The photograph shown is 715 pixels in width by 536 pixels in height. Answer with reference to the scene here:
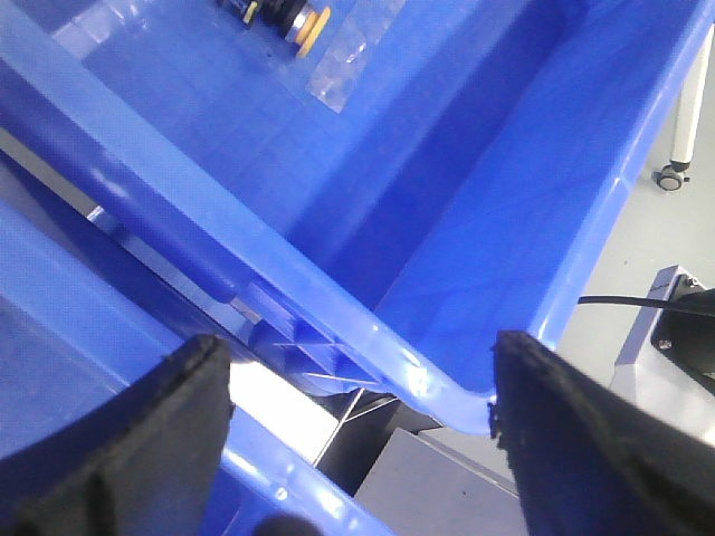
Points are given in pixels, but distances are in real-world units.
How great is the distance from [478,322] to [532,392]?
0.16m

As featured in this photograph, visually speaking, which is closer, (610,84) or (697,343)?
(610,84)

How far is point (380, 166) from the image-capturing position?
0.39 meters

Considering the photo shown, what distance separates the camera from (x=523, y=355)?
0.10 meters

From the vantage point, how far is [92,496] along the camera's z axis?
0.07m

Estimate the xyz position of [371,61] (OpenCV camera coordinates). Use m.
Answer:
(0.010, -0.133, 0.402)

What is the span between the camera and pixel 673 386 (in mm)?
467

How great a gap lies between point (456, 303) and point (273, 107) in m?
0.18

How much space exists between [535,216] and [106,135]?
0.684 feet

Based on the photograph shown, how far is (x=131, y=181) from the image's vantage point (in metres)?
0.18

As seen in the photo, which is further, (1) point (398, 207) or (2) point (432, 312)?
(1) point (398, 207)

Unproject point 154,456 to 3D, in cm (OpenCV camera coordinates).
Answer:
(-3.0, 3.1, 8.1)

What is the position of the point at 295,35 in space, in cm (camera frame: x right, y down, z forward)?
(-4.1, -13.5, 35.7)

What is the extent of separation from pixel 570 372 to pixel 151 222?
0.14 metres

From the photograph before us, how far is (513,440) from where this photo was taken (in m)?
0.11

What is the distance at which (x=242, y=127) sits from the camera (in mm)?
351

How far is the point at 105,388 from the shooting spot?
0.29 metres

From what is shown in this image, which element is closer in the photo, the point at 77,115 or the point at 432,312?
the point at 77,115

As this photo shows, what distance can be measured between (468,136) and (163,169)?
0.989 ft

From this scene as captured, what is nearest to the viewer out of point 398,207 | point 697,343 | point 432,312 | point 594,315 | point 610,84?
point 432,312

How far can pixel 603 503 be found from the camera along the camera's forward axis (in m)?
0.08

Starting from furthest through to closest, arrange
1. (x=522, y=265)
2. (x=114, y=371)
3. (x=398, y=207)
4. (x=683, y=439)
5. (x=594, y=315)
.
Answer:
(x=594, y=315)
(x=398, y=207)
(x=522, y=265)
(x=114, y=371)
(x=683, y=439)

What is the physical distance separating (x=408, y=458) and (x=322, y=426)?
717 mm
